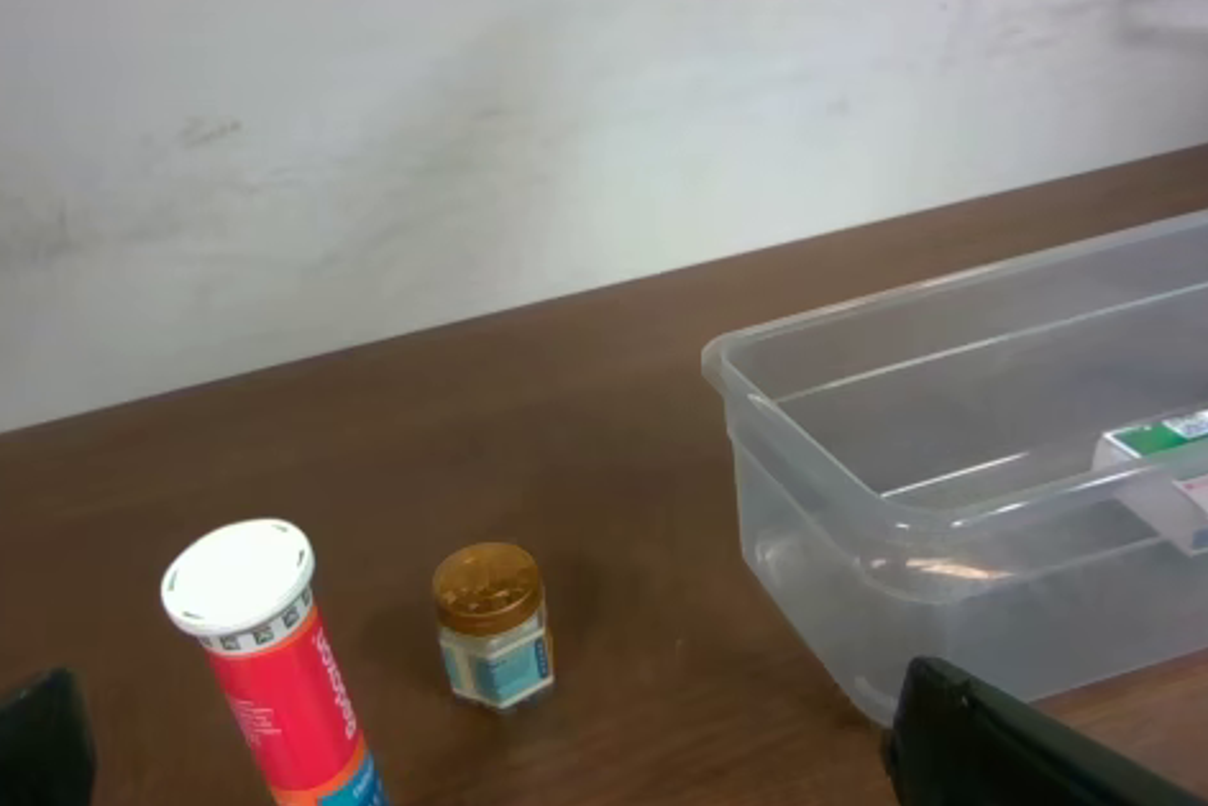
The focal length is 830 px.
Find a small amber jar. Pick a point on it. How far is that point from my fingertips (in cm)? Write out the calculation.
Where the fingertips would meet: at (490, 707), depth ≈ 9.5 cm
Small amber jar: at (487, 576), depth ≈ 29.4 cm
Forward = object depth - fingertip depth = 29.4 - 9.5 = 19.9 cm
Right of the fingertips ≈ -0.3 cm
Down from the fingertips ≈ 2.4 cm
Straight-line distance = √(forward² + right² + down²) = √(19.9² + (-0.3)² + 2.4²) = 20.0 cm
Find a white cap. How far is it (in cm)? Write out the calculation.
Position in the image: (244, 569)
Edges: (164, 606), (311, 547)
Apparent size = √((311 - 164)² + (606 - 547)²) = 158 px
Actual size ≈ 3.3 cm
Depth = focal length × actual size / apparent size = 830 × 3.3 / 158 = 17.3 cm
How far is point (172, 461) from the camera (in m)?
0.52
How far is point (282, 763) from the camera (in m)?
0.19
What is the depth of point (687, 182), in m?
0.63
